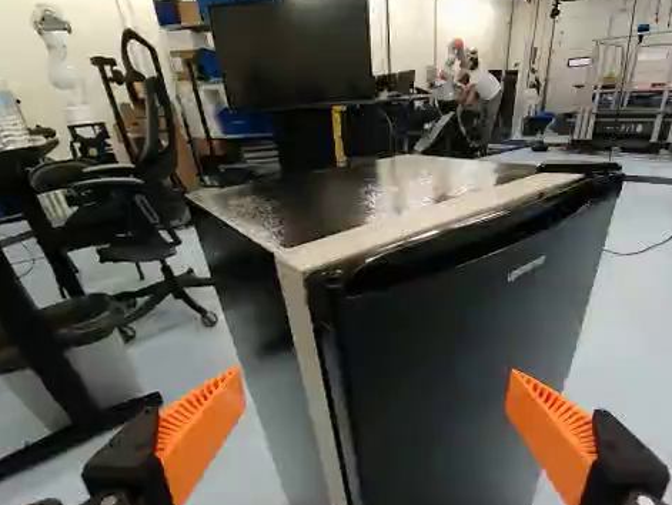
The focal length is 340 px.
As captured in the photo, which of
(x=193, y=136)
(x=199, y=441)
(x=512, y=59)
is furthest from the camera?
(x=512, y=59)

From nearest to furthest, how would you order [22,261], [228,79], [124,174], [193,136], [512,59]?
[124,174] < [22,261] < [228,79] < [193,136] < [512,59]

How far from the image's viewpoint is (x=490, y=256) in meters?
0.295

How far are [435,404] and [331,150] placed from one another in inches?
169.09

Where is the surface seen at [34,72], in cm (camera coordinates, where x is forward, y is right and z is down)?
(376.1, -283.3, -168.5)

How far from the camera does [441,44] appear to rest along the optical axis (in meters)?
7.166

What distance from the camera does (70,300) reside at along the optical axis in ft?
4.050

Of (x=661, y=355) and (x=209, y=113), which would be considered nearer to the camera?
(x=661, y=355)

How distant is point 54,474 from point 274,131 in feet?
12.741

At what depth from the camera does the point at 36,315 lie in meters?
0.934

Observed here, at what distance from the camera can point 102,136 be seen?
3003 millimetres

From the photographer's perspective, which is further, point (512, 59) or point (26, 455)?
point (512, 59)

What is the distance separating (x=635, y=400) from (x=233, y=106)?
171.82 inches

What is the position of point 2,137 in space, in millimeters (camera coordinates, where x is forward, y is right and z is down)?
(856, -726, -245)

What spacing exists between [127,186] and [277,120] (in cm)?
312.5

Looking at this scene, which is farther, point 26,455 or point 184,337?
point 184,337

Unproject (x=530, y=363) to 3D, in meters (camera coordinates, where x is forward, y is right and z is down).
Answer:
(0.417, 0.263, 0.149)

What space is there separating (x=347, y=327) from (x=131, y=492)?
151mm

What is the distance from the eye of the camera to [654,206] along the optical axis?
8.727 feet

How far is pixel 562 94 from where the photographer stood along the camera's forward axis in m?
7.413

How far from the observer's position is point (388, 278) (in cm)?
24.9

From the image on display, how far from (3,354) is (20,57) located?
391.9 centimetres

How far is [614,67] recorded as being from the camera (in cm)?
537.1
